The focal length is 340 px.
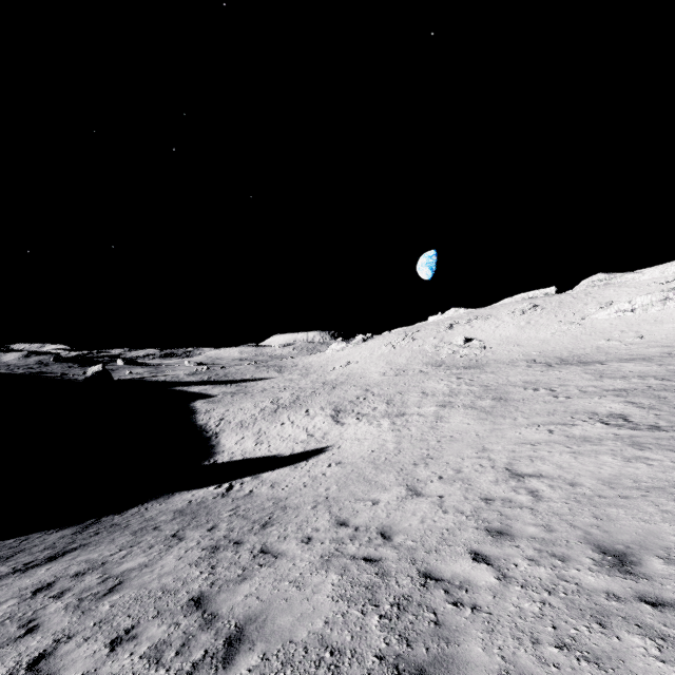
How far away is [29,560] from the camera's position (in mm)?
9672

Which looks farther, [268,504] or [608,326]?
[608,326]

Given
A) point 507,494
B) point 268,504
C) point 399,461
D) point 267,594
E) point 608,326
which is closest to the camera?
point 267,594

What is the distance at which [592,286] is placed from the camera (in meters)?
59.3

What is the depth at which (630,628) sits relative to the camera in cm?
381

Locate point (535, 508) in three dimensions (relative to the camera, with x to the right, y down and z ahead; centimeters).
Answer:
(453, 393, 773)

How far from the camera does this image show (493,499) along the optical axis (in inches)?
348

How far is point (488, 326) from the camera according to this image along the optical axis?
188ft

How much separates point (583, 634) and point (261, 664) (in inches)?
148

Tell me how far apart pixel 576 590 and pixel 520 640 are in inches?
54.1

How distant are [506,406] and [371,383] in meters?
22.0

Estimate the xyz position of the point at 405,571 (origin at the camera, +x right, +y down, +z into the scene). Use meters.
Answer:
(1.19, 4.07, 5.88)

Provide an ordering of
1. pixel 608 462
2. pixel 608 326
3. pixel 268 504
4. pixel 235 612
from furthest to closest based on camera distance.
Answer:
pixel 608 326, pixel 268 504, pixel 608 462, pixel 235 612

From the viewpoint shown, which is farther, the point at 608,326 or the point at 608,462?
the point at 608,326

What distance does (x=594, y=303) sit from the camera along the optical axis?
50594mm

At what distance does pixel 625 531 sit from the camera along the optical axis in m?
6.02

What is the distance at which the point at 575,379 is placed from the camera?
83.4 feet

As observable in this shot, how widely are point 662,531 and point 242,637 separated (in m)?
7.05

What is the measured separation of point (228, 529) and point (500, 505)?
7.83m

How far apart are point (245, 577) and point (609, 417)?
1642 cm

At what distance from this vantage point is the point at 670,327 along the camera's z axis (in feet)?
119

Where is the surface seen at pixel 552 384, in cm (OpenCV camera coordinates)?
(1583, 346, 2489)

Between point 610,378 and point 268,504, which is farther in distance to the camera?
point 610,378
